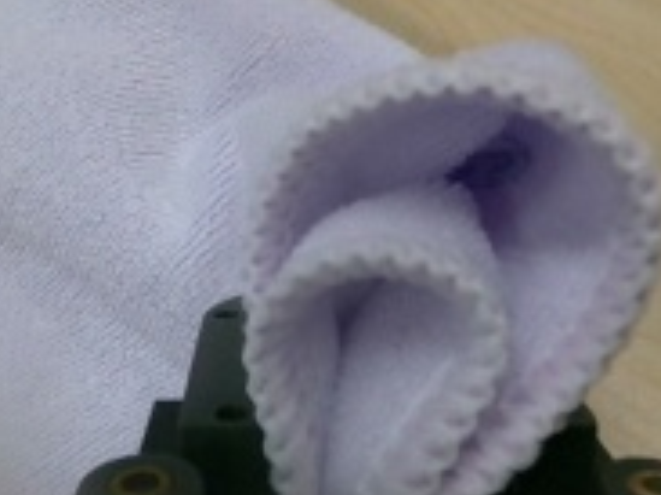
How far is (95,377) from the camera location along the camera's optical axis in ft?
0.488

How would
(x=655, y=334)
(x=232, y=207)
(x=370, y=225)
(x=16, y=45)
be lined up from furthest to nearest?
(x=16, y=45), (x=232, y=207), (x=655, y=334), (x=370, y=225)

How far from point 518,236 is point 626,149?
1.5 cm

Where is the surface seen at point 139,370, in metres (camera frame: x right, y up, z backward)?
(-0.037, -0.024, -0.148)

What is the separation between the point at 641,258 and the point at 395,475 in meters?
0.028

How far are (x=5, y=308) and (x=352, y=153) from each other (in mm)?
114

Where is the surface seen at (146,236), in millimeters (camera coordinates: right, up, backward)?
(-38, 2, -160)

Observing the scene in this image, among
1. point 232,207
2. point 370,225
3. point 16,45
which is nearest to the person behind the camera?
point 370,225

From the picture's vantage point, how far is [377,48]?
169 mm

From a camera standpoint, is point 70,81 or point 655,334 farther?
point 70,81

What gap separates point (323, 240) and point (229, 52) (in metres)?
0.118

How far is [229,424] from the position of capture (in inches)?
2.99

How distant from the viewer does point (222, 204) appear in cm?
16.0

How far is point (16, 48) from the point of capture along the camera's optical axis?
0.185m

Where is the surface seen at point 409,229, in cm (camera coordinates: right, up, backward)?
(0.7, 0.1, -7.0)

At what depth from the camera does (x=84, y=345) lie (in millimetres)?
154

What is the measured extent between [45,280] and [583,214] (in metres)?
0.122

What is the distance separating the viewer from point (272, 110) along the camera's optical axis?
0.553 ft

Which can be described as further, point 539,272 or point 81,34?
point 81,34

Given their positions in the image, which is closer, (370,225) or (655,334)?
(370,225)

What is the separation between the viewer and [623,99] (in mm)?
156

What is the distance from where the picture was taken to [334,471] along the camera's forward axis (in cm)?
7.5
